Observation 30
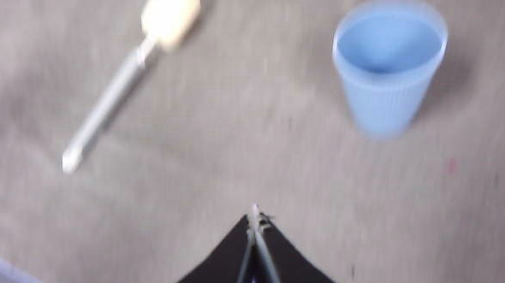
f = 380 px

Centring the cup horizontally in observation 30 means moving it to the left.
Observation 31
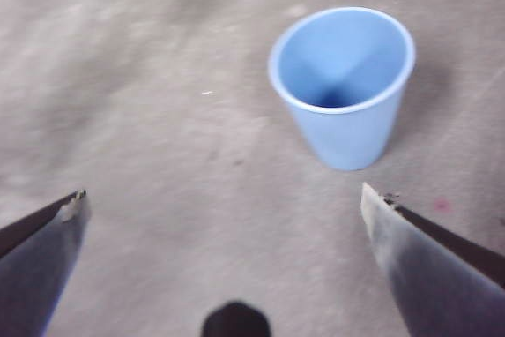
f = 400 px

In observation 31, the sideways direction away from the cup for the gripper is left.
